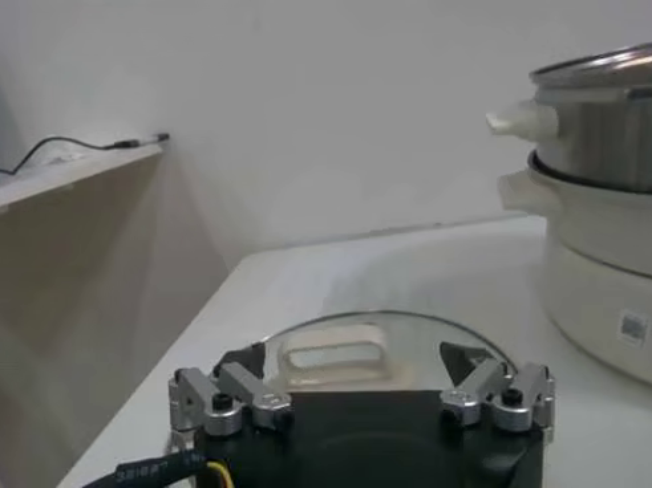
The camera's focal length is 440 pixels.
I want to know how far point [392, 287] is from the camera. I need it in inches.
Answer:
Approx. 20.8in.
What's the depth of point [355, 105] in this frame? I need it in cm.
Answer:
Approx. 65.1cm.
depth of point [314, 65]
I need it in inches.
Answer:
Approx. 25.2in.
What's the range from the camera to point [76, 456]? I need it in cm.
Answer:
Approx. 99.4cm.
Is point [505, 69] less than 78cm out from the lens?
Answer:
Yes.
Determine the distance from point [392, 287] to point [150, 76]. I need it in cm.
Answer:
Approx. 49.9cm.
